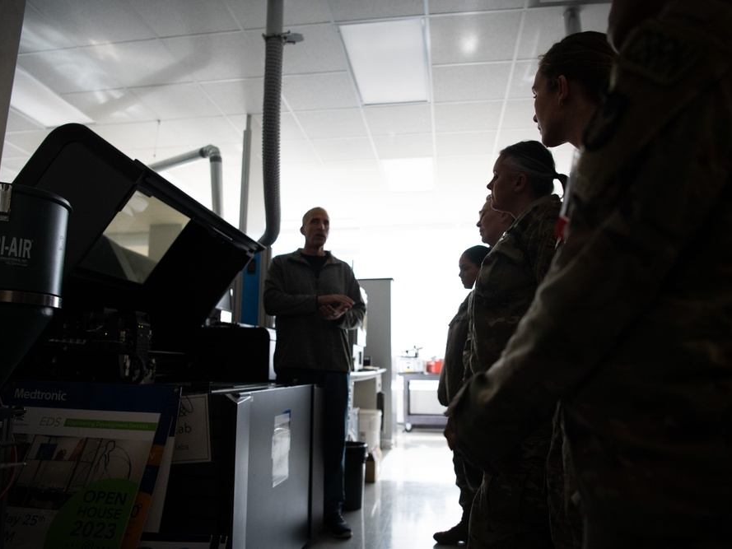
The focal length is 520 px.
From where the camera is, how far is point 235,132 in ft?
14.9

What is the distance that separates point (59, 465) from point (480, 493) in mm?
1044

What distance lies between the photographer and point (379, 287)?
16.7ft

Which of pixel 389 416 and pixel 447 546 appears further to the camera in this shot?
pixel 389 416

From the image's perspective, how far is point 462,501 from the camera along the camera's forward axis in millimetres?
2229

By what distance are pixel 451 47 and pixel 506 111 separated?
108 centimetres

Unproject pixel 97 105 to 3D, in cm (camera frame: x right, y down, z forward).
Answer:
(-214, -135, 414)

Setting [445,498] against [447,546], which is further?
[445,498]

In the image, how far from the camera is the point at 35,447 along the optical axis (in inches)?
53.5

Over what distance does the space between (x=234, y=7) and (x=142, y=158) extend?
8.85ft

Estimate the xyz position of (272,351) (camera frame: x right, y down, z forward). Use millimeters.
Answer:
(-421, 344, 2322)

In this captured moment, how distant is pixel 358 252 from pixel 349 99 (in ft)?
13.5

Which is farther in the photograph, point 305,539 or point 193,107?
point 193,107

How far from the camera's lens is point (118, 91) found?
3926mm

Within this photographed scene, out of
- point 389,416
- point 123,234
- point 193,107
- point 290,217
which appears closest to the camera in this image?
point 123,234

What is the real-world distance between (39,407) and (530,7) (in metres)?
3.06

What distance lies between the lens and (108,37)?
3266 mm

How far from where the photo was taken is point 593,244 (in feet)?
1.54

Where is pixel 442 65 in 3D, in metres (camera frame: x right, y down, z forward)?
(0.52, -1.42, 3.51)

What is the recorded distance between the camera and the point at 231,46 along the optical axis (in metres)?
3.32

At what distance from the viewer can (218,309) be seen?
2.25m

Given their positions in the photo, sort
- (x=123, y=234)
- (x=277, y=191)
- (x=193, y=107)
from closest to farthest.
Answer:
(x=123, y=234), (x=277, y=191), (x=193, y=107)

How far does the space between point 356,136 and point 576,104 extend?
378cm
